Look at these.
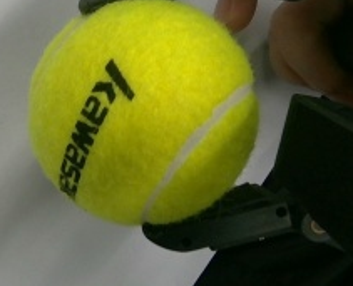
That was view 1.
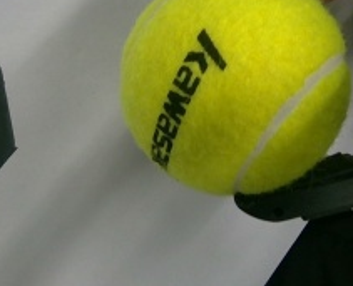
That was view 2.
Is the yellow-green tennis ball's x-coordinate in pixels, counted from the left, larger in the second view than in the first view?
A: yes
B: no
A
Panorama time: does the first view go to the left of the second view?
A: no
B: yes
A
